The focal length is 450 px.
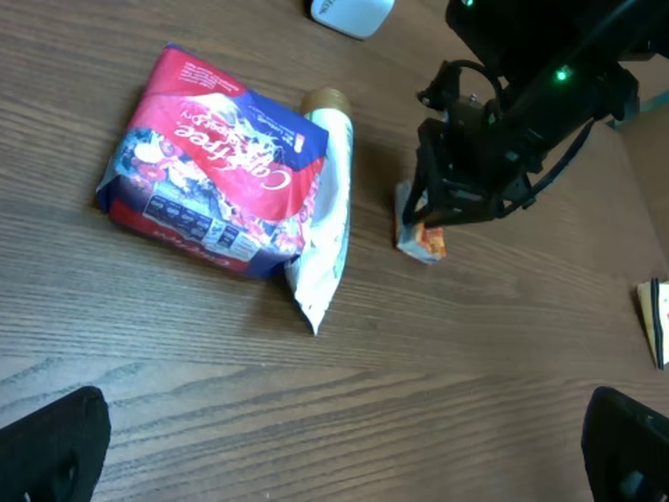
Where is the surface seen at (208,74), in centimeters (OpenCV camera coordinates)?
(-8.8, -12.4, 31.7)

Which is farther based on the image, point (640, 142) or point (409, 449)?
point (640, 142)

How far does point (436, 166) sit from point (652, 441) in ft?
0.97

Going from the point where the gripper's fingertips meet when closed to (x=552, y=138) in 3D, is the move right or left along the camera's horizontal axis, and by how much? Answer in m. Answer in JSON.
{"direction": "right", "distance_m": 0.152}

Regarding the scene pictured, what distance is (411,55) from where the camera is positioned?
1.943 feet

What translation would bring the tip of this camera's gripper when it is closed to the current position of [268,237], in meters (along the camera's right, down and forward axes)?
(-0.043, -0.043, 0.203)

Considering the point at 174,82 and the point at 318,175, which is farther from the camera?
the point at 318,175

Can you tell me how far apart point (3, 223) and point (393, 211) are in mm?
323

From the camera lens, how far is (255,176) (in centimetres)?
30.5

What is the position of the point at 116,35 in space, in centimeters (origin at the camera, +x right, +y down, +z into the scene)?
(-17.2, -17.0, 35.6)

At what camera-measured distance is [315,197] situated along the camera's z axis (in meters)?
0.33

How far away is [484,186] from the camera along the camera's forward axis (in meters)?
0.35

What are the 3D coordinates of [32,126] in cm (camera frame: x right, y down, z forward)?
(-19.9, -8.2, 29.8)

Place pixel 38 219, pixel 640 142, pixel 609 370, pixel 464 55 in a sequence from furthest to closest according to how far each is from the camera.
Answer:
pixel 640 142 → pixel 464 55 → pixel 609 370 → pixel 38 219

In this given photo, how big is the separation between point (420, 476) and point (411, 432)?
3.4 cm

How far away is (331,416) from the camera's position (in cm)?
34.1

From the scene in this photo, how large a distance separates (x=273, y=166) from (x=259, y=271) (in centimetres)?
7.5

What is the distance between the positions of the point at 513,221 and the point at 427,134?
0.28 metres

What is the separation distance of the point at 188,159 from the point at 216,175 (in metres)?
0.02

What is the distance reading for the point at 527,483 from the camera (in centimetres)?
43.5

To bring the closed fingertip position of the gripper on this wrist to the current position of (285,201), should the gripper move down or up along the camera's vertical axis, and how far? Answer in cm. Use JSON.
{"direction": "up", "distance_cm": 6.8}

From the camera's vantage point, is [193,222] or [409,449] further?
[409,449]

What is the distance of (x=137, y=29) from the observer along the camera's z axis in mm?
369

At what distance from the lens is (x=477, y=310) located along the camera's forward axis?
48.0 cm

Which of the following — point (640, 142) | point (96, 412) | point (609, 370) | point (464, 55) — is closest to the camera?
point (96, 412)

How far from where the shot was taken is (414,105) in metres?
0.55

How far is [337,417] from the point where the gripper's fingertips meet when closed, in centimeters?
26.6
